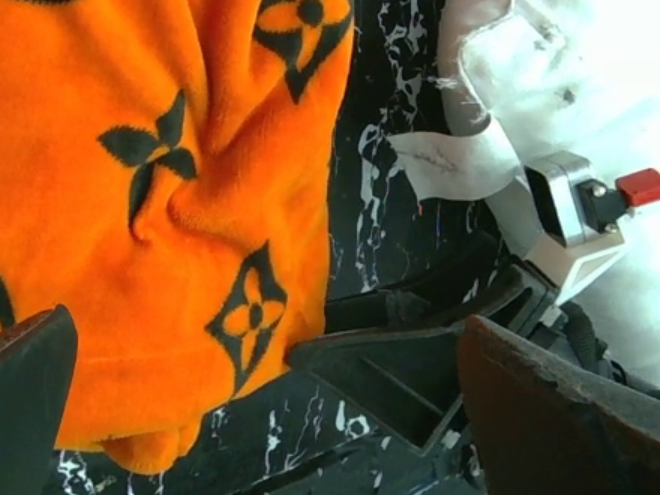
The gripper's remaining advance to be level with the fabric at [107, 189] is 7.8 cm.
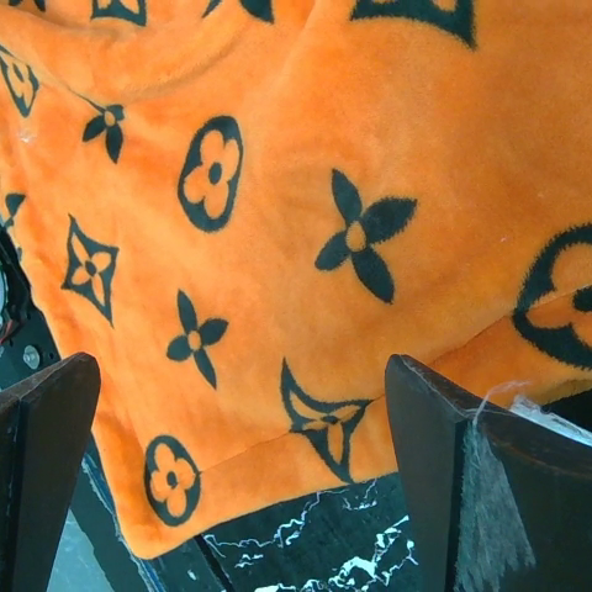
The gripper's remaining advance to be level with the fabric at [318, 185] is 10.5 cm.
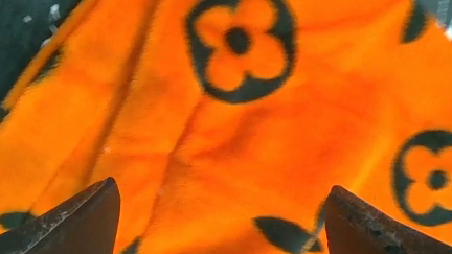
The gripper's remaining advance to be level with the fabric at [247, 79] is 6.3 cm.
